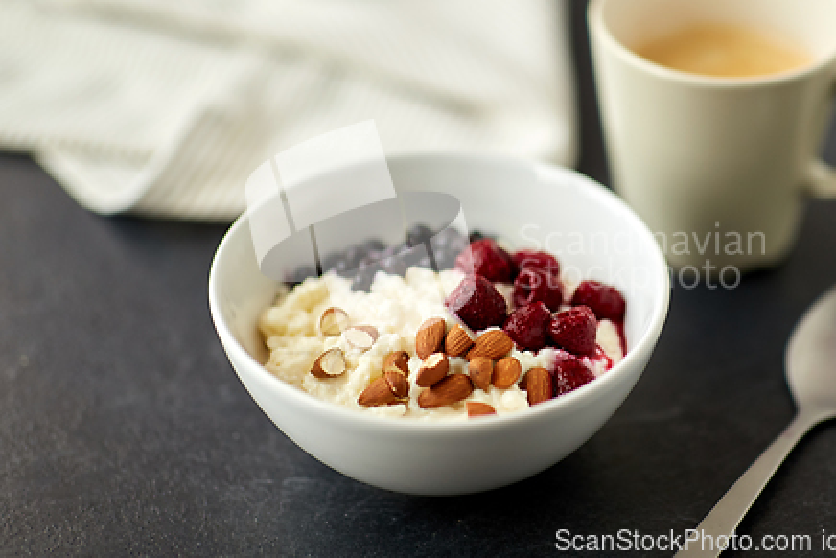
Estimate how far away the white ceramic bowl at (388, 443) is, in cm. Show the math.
Edge pixels: (208, 305), (668, 305)
Real size ≈ 15.0 cm
Size in the image = 668 − 208 = 460 px
Focal length ≈ 2070 px
Depth = focal length × real size ÷ size in the image = 2070 × 15.0 ÷ 460 = 67.5 cm
